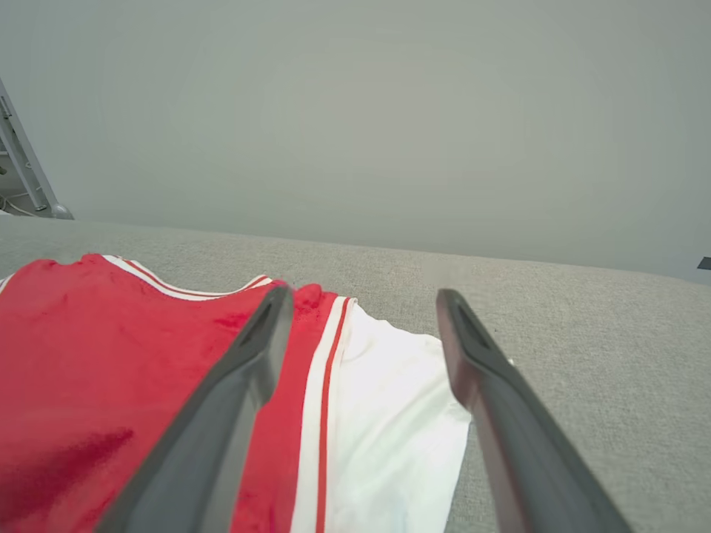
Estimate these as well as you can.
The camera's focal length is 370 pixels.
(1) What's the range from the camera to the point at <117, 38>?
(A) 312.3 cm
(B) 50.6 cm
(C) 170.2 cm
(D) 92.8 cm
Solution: (B) 50.6 cm
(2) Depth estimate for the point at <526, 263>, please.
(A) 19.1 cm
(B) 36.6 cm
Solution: (B) 36.6 cm
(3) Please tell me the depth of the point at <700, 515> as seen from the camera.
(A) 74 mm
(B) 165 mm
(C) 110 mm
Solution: (B) 165 mm
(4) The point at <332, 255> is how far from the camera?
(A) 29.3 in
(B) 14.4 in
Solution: (B) 14.4 in
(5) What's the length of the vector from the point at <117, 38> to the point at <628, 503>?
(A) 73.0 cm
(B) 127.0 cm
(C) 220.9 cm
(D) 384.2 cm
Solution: (A) 73.0 cm
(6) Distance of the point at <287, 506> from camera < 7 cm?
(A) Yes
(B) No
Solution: (B) No
